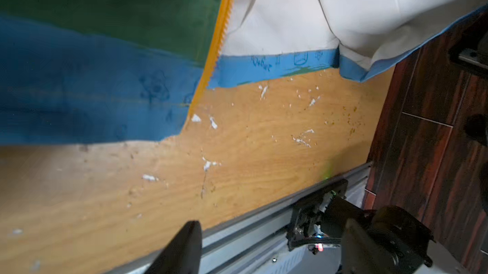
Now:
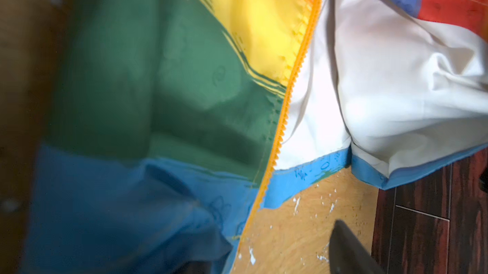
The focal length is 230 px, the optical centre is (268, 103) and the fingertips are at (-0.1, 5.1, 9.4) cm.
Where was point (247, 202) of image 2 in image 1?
[193, 79]
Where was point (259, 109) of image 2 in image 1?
out of view
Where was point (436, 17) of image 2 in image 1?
out of view
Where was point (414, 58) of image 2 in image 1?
out of view
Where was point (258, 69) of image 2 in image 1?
out of view
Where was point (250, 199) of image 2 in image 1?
[195, 76]
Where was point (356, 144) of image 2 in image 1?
[342, 43]
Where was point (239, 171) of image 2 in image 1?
[177, 50]
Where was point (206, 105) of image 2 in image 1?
out of view
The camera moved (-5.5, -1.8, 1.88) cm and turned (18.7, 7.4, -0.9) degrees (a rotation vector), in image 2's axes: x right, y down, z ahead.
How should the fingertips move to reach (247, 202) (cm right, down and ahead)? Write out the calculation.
Match in image 1: (193, 79)
Lens distortion: small
Corrected for the turn = (193, 79) rotated by (-18.7, -7.4, 0.9) degrees = (156, 154)
Shift in x = 156 - 247 = -91 px
Pixels from centre = 156 - 268 = -112 px
Depth = (focal length * move right - pixels from centre * move ahead) / shift = (230 * (-5.5) - (-112) * 1.88) / (-91) = (-1265 - (-210.56)) / (-91) = -1054.44 / (-91) = 11.6 cm
Right of the camera: about -1.1 cm
Down from the camera: about 4.6 cm
Offset = (right, down, depth) - fingertips = (-1.1, 4.6, 11.6) - (-0.1, 5.1, 9.4) = (-1.0, -0.5, 2.2) cm
Would the fingertips close on that exact spot? no
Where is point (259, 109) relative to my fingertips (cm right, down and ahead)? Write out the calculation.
Match in image 1: out of view, so can't triangulate
Depth: about 11.7 cm
Right of the camera = (x - centre x) * depth / focal length = (259 - 268) * 11.7 / 230 = -0.5 cm
Down from the camera = (y - centre y) * depth / focal length = (109 - 103) * 11.7 / 230 = 0.3 cm
Offset = (right, down, depth) - fingertips = (-0.5, 0.3, 11.7) - (-0.1, 5.1, 9.4) = (-0.4, -4.8, 2.3) cm
Would the fingertips close on that exact spot? no
